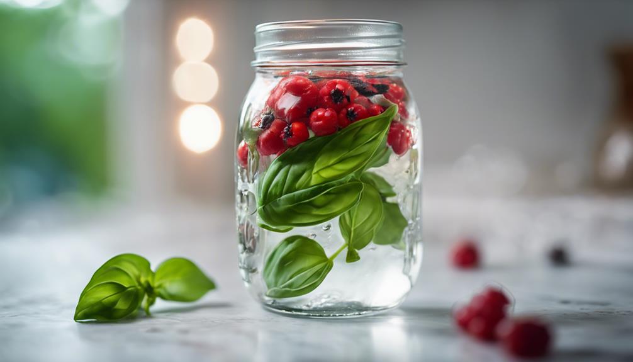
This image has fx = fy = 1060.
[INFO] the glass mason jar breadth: 0.080 m.
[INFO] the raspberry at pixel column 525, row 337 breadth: 0.021 m.
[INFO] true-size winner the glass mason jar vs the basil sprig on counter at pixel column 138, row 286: The glass mason jar.
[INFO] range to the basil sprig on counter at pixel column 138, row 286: 0.478 m.
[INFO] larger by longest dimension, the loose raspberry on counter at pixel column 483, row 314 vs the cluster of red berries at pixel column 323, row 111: The cluster of red berries.
